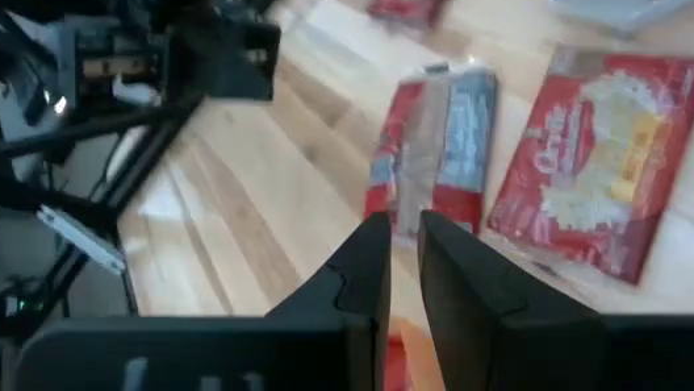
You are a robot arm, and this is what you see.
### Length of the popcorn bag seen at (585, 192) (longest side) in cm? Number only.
15.6

